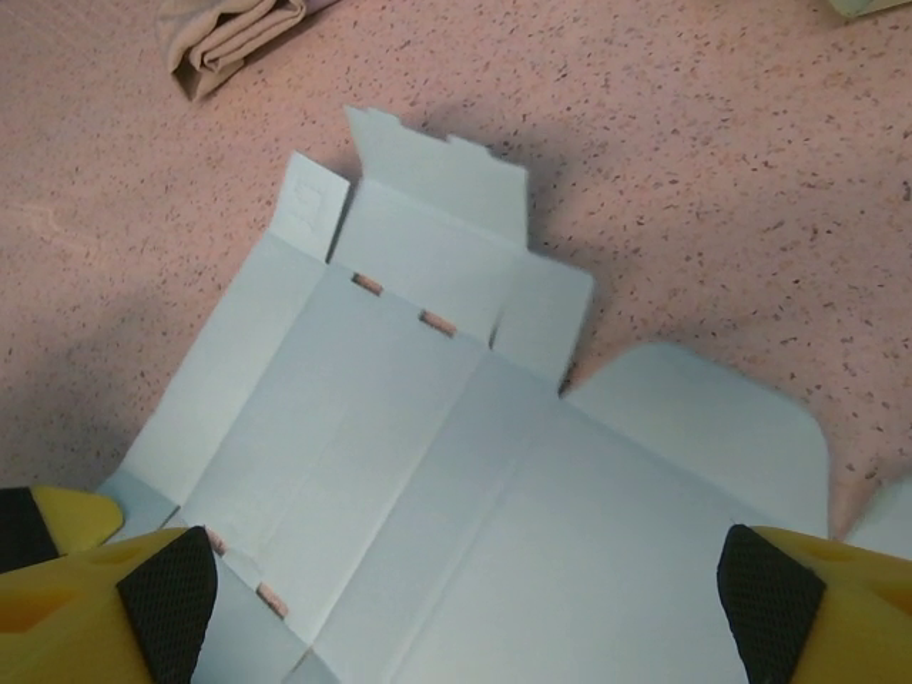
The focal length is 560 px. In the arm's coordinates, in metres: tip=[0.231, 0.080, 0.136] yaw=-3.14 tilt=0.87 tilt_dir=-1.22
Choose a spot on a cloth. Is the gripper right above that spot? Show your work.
Cloth: at (207, 36)
Going straight down, the gripper lands at: (594, 548)
Error right in the picture ≈ -0.197 m
Error up in the picture ≈ 0.288 m
Picture right, in the arm's axes = (cos(yaw), sin(yaw)) = (cos(-3.14), sin(-3.14)) = (-1.000, -0.002)
Picture up, in the arm's axes = (-sin(yaw), cos(yaw)) = (0.002, -1.000)
Move = error right · picture right + error up · picture up = -0.197 · (-1.000, -0.002) + 0.288 · (0.002, -1.000) = (0.198, -0.288) m
Goal = tip + move = (0.231, 0.080) + (0.198, -0.288) = (0.429, -0.208) m
Distance to move = √(0.198² + (-0.288)²) = 0.349 m
Lined up (within 0.02 m)? 0.349 ≥ 0.02, so no
